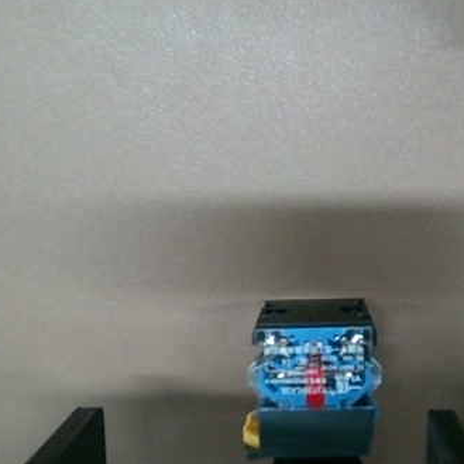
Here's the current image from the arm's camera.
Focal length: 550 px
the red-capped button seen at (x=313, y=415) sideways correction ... 0.5 in right
